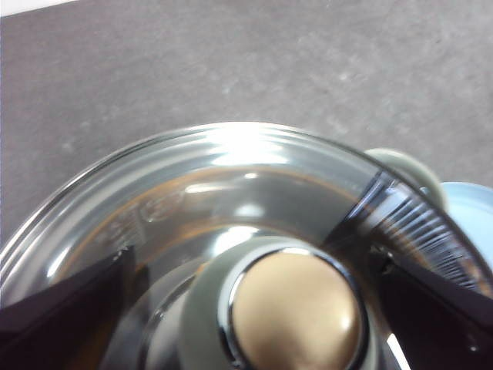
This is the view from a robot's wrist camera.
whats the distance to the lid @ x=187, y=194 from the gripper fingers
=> about 79 millimeters
